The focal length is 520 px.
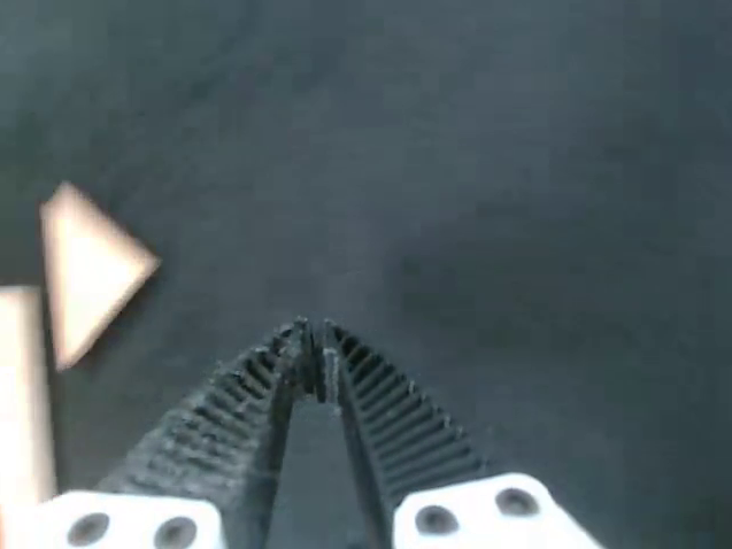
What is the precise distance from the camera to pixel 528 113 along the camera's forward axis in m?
0.16

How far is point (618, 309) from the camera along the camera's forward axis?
0.544ft

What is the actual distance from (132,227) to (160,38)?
0.06 metres

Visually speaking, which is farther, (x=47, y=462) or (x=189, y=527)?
(x=47, y=462)

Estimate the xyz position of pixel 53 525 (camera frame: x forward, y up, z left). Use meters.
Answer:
(0.070, -0.034, 0.042)

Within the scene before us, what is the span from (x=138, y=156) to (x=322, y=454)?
0.11 m

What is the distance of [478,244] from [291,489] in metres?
0.10

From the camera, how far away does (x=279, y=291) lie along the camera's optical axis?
162 millimetres

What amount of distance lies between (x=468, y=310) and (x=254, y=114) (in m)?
0.09

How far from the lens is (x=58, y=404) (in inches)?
6.37

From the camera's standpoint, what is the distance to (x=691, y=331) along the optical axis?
16.7 cm

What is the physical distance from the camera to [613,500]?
16.8cm

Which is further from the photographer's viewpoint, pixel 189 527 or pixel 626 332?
pixel 626 332

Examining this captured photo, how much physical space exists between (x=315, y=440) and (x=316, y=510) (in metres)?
0.02

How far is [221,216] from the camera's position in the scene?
0.530 ft

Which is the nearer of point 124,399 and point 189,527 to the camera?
point 189,527

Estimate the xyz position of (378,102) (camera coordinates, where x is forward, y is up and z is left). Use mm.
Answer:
(162, 53, -4)

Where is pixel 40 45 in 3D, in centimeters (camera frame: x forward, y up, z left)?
(15.9, 7.1, 10.1)

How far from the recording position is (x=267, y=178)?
0.16m

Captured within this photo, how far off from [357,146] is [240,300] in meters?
0.06

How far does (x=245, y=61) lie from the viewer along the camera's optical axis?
0.16 metres
